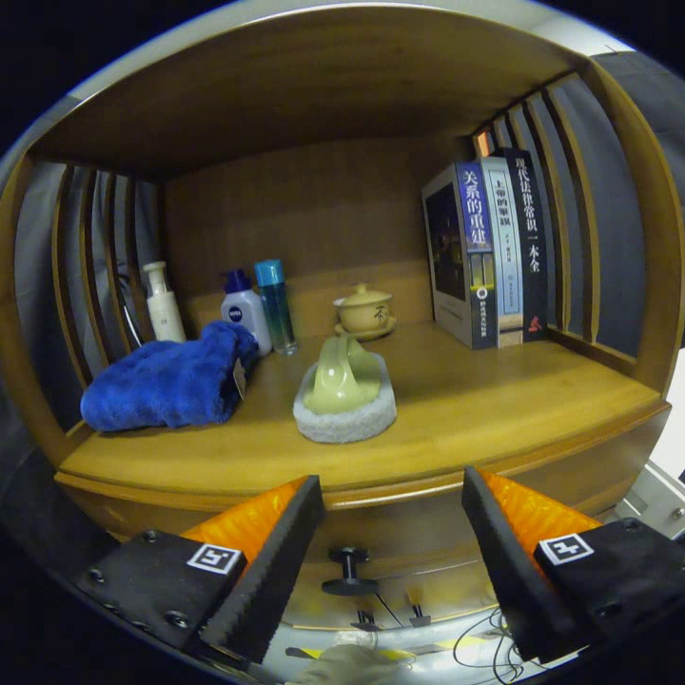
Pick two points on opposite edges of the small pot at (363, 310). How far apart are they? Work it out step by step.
True span ≈ 7.7 cm
Edges: (340, 318), (391, 298)
Apparent span = √((391 - 340)² + (318 - 298)²) = 55 px
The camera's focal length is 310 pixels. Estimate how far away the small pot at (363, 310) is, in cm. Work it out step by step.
Depth = focal length · true span / apparent span = 310 · 7.7 / 55 = 43.4 cm
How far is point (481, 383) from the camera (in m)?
0.269
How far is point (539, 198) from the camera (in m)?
0.287
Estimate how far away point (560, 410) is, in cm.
20.6
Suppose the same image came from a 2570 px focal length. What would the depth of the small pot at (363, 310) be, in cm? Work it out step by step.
Depth = focal length · true span / apparent span = 2570 · 7.7 / 55 = 359.8 cm
